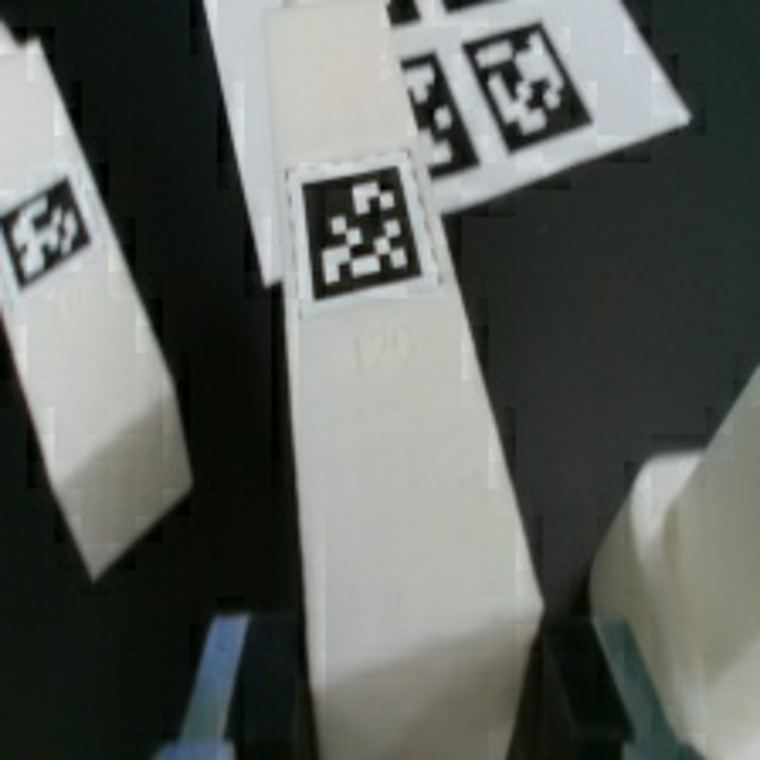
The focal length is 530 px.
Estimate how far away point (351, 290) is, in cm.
9.7
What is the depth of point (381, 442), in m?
0.085
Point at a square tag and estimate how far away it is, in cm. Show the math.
Position in the image: (361, 225)
Endpoints: (297, 240), (421, 219)
Apparent span = sqrt((421 - 297)^2 + (240 - 219)^2) = 126 px
Physical span: about 2.4 cm
Distance = focal length * physical span / apparent span = 530 * 2.4 / 126 = 10.1 cm
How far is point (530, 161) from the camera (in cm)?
23.7
